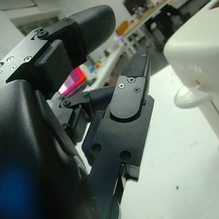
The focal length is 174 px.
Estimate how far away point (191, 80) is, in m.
0.15
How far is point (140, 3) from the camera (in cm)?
292.0
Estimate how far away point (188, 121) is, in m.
0.34
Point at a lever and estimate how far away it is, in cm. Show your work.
Location: (195, 97)
Edges: (174, 97), (211, 96)
Size in the image = √((211 - 174)² + (97 - 96)²) = 37 px
Real size ≈ 3.1 cm
Depth = focal length · real size / size in the image = 174 · 3.1 / 37 = 14.6 cm
